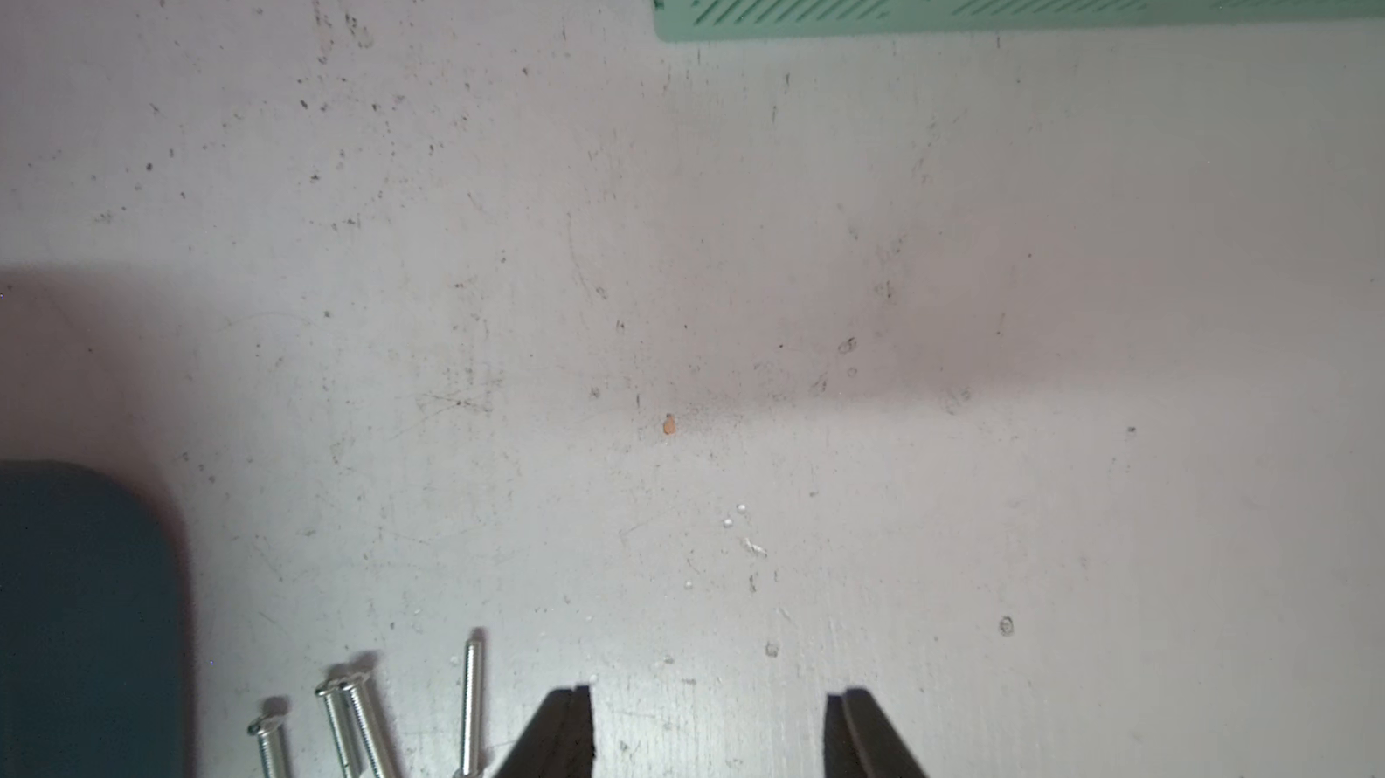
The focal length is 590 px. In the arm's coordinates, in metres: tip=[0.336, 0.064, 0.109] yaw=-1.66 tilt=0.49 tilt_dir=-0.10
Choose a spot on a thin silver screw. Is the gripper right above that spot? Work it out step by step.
Thin silver screw: at (267, 727)
Where the gripper would land: (722, 561)
Offset right in the image: about -0.149 m
Offset up in the image: about -0.052 m
Image right, in the arm's axes = (cos(yaw), sin(yaw)) = (cos(-1.66), sin(-1.66)) = (-0.089, -0.996)
Image up, in the arm's axes = (-sin(yaw), cos(yaw)) = (0.996, -0.089)
Move = offset right * image right + offset up * image up = -0.149 * (-0.089, -0.996) + (-0.052) * (0.996, -0.089) = (-0.039, 0.153) m
Goal = tip + move = (0.336, 0.064) + (-0.039, 0.153) = (0.297, 0.217) m
Distance to move = sqrt((-0.039)^2 + 0.153^2) = 0.158 m
Lined up (within 0.02 m)? 0.158 >= 0.02, so no
